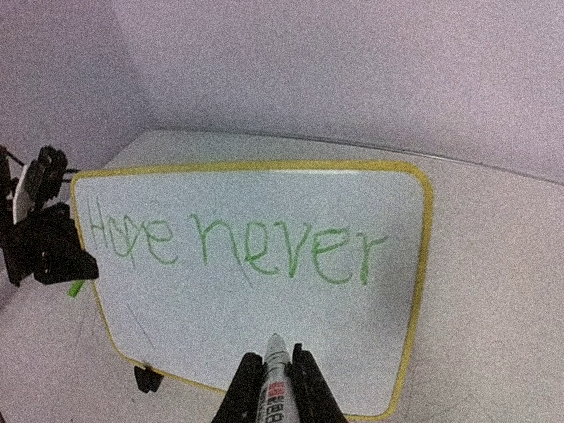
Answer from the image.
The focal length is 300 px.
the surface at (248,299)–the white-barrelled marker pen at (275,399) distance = 0.152 m
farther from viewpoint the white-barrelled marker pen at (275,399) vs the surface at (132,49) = the surface at (132,49)
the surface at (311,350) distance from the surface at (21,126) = 0.719 m
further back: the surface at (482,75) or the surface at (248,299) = the surface at (482,75)
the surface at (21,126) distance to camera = 0.493 m
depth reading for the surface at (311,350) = 0.211 m
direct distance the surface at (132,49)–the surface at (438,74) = 0.753 m
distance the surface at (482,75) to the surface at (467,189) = 0.189 m
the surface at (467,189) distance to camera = 0.407 m
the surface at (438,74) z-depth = 0.416 m
